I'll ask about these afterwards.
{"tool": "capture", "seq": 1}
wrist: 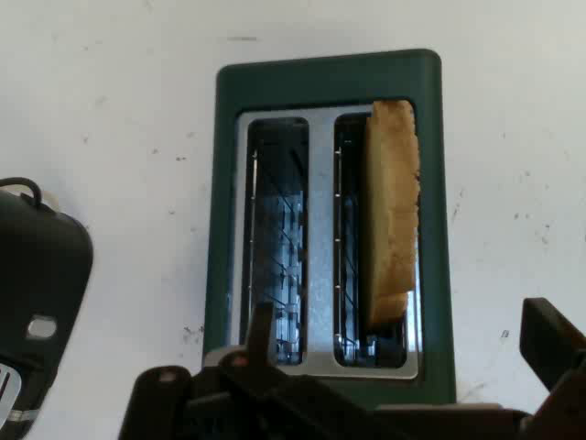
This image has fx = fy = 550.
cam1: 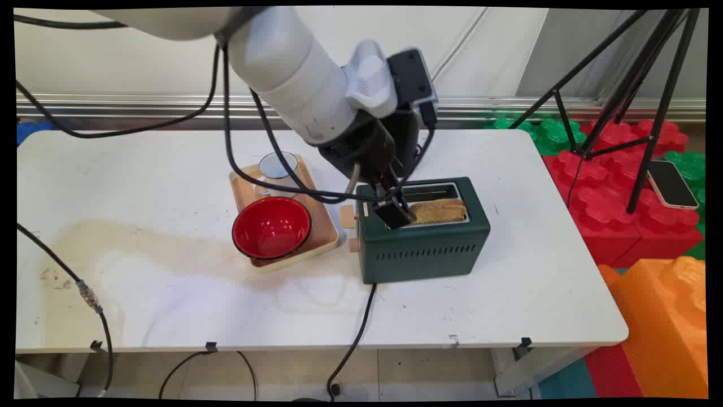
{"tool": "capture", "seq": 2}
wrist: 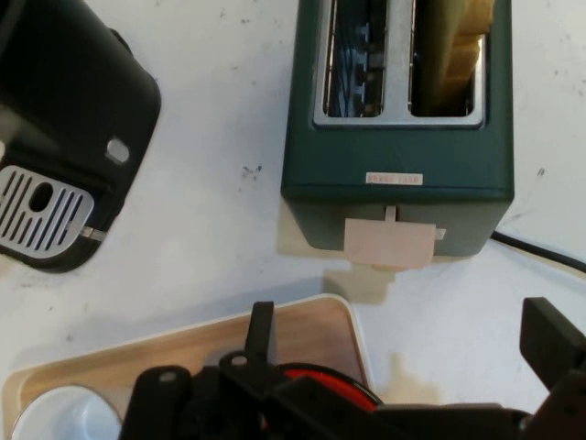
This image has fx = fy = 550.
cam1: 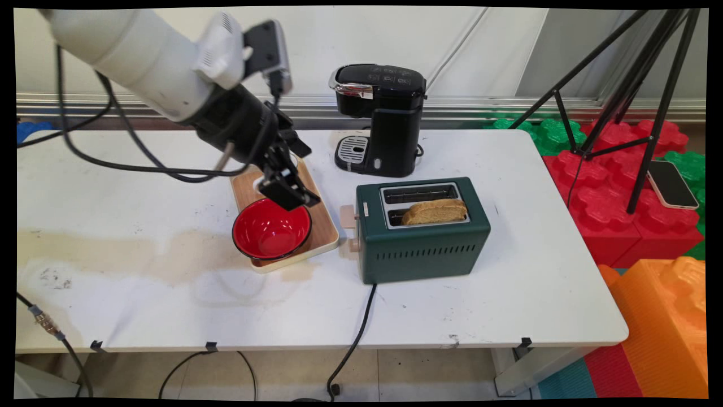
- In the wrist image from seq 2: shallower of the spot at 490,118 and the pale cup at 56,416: The spot at 490,118
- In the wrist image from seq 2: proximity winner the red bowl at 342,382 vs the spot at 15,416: The red bowl at 342,382
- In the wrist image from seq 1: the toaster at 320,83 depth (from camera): 30.5 centimetres
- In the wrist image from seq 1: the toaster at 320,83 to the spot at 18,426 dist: 36.0 centimetres
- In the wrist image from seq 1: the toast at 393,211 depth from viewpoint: 23.0 centimetres
